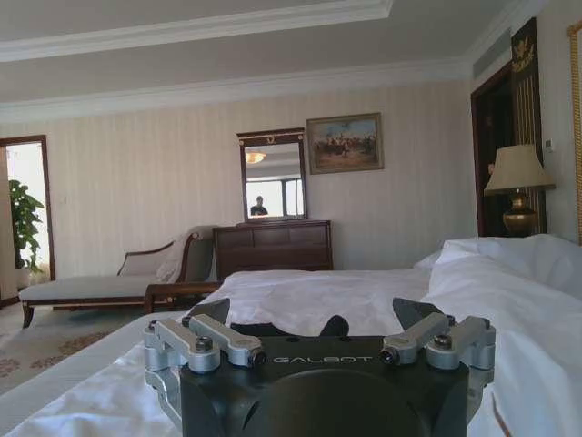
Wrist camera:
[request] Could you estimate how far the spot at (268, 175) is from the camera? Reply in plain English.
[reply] Roughly 3.93m.
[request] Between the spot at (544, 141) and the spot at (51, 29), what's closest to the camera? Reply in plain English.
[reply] The spot at (544, 141), by the look of it.
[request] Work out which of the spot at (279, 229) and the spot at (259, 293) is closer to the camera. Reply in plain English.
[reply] the spot at (259, 293)
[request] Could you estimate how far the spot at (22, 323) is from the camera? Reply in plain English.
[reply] Approximately 3.66m.
